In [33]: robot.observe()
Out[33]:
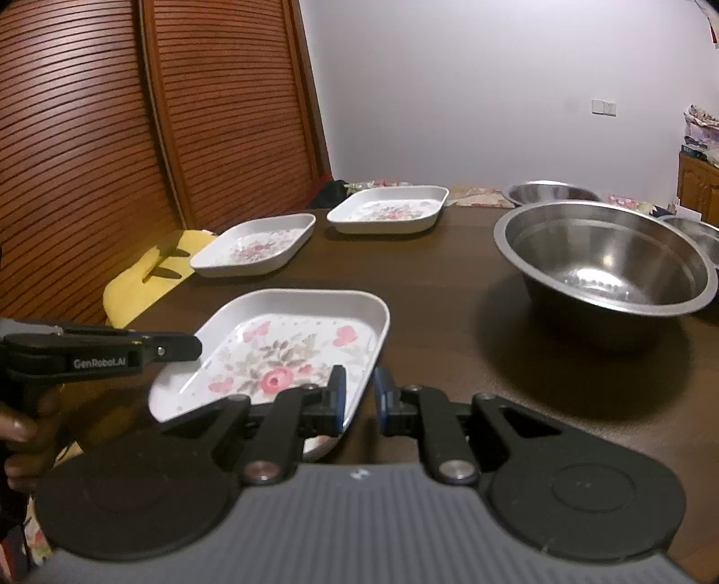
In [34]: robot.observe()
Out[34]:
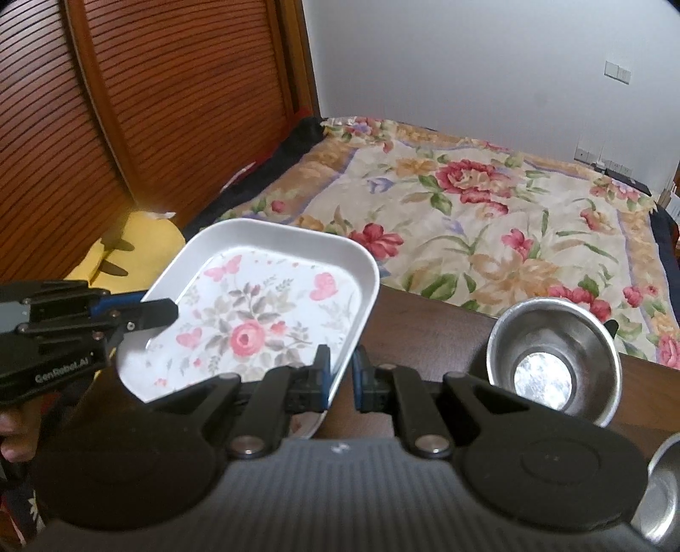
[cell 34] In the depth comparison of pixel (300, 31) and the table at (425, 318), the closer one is the table at (425, 318).
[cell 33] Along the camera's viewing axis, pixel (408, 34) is 1.6 m out.
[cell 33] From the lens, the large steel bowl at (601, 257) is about 0.2 m away.
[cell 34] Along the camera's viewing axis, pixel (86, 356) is 0.1 m out.
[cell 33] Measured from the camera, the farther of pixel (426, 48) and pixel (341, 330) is pixel (426, 48).
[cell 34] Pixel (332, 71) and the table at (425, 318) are 2.0 m apart.
